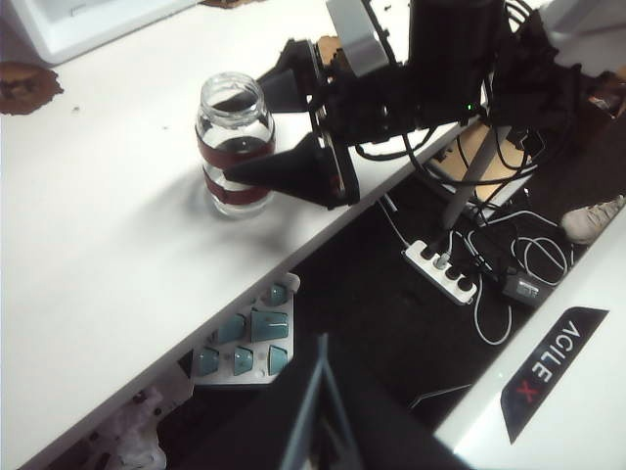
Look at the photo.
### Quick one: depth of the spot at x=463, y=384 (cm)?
109.2 cm

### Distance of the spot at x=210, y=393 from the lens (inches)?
38.4 in

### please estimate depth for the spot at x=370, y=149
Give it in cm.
48.7 cm

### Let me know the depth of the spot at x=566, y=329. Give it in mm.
400 mm

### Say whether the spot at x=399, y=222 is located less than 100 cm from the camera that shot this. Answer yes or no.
No

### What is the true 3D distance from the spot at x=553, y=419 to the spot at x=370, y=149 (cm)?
30.5 cm

